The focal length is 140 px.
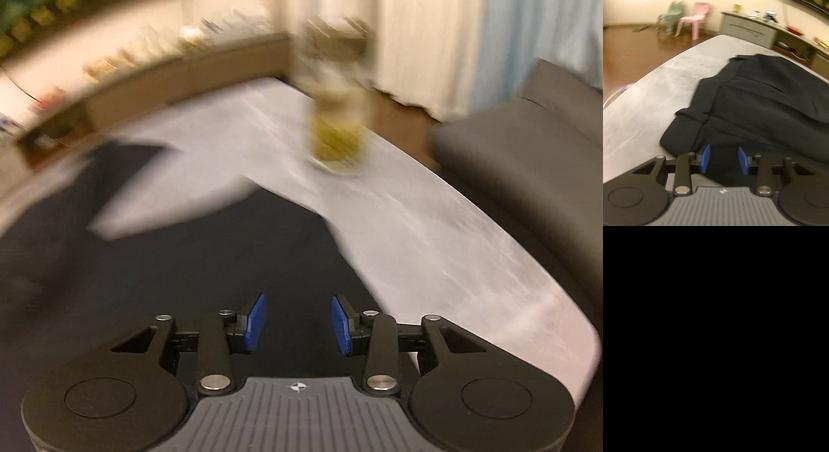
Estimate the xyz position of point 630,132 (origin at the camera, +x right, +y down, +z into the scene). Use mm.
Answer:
(-128, 27, 175)

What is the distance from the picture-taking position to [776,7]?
118.1 cm

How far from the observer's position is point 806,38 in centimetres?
117.4

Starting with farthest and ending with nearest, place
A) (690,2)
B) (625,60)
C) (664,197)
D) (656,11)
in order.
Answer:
(656,11)
(690,2)
(625,60)
(664,197)

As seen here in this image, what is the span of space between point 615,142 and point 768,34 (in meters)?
1.539

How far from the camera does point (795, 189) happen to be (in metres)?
0.051

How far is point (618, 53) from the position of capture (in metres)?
1.419

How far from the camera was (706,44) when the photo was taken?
415 mm

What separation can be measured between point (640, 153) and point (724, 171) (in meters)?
0.112

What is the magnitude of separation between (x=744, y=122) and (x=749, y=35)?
1473mm

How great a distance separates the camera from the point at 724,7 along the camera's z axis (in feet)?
4.893

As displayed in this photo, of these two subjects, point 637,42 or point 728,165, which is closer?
point 728,165

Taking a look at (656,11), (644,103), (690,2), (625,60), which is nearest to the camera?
(644,103)

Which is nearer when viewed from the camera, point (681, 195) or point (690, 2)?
point (681, 195)

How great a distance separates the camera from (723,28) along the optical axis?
1414 millimetres

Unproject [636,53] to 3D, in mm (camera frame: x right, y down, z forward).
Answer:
(-1015, -750, 1404)

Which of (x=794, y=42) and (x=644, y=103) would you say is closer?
(x=644, y=103)

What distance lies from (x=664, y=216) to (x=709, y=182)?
0.110 metres

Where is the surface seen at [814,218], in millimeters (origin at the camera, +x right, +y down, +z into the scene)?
(40, 43, 32)

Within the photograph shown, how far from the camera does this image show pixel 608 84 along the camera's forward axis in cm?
101.4

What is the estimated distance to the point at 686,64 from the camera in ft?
1.021

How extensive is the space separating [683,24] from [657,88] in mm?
2165

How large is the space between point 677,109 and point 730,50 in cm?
29.3
